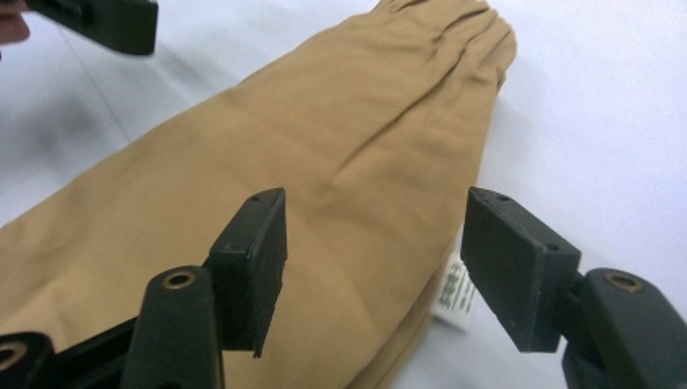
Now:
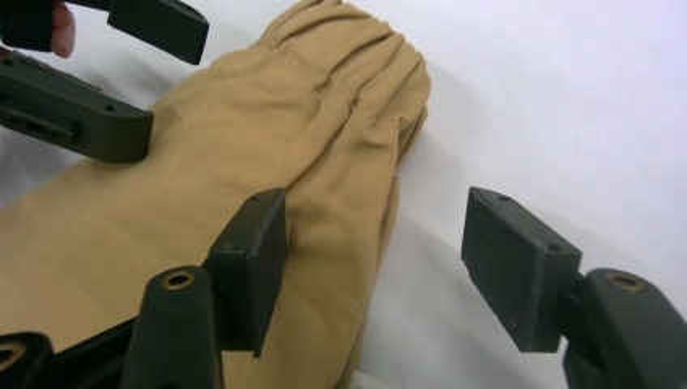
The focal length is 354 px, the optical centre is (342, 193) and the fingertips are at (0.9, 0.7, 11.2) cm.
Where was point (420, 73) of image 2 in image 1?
[510, 39]
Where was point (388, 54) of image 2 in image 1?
[486, 22]
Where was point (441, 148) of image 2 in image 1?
[511, 107]
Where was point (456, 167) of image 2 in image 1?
[523, 122]
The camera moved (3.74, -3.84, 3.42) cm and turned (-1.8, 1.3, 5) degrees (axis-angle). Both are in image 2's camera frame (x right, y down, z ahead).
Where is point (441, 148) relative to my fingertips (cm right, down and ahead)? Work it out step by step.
Same point in image 1: (511, 107)
Lens distortion: small
Corrected for the turn = (511, 107) rotated by (1.8, -1.3, -5) degrees = (494, 82)
Shift in y = 82 - 148 = -66 px
Pixels from centre = 82 - 193 = -111 px
Depth = (focal length * move down - pixels from centre * move ahead) / shift = (354 * (-3.84) - (-111) * 3.42) / (-66) = (-1359.36 - (-379.62)) / (-66) = -979.74 / (-66) = 14.8 cm
Right of the camera = (x - centre x) * depth / focal length = (441 - 342) * 14.8 / 354 = 4.1 cm
Down from the camera = (y - centre y) * depth / focal length = (148 - 193) * 14.8 / 354 = -1.9 cm
Offset = (right, down, depth) - fingertips = (4.1, -1.9, 14.8) - (0.9, 0.7, 11.2) = (3.2, -2.6, 3.6) cm
Between the fingers? no
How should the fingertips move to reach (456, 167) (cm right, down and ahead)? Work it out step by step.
Same point in image 1: (523, 122)
Lens distortion: small
Corrected for the turn = (523, 122) rotated by (1.8, -1.3, -5) degrees = (507, 96)
Shift in y = 96 - 167 = -71 px
Pixels from centre = 96 - 193 = -97 px
Depth = (focal length * move down - pixels from centre * move ahead) / shift = (354 * (-3.84) - (-97) * 3.42) / (-71) = (-1359.36 - (-331.74)) / (-71) = -1027.62 / (-71) = 14.5 cm
Right of the camera = (x - centre x) * depth / focal length = (456 - 342) * 14.5 / 354 = 4.7 cm
Down from the camera = (y - centre y) * depth / focal length = (167 - 193) * 14.5 / 354 = -1.1 cm
Offset = (right, down, depth) - fingertips = (4.7, -1.1, 14.5) - (0.9, 0.7, 11.2) = (3.8, -1.8, 3.3) cm
Between the fingers? no
